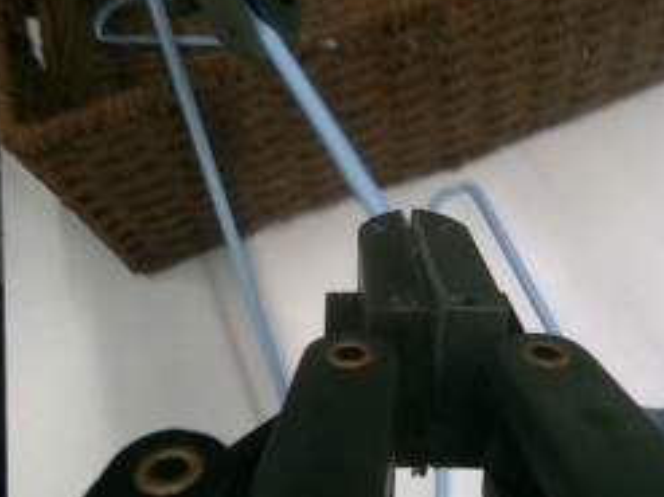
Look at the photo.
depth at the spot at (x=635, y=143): 31.9 centimeters
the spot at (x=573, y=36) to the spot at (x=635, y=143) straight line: 8.0 centimeters
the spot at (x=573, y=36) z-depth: 27.8 centimeters
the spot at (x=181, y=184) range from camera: 28.0 centimeters
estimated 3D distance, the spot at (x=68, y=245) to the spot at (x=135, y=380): 10.0 centimeters
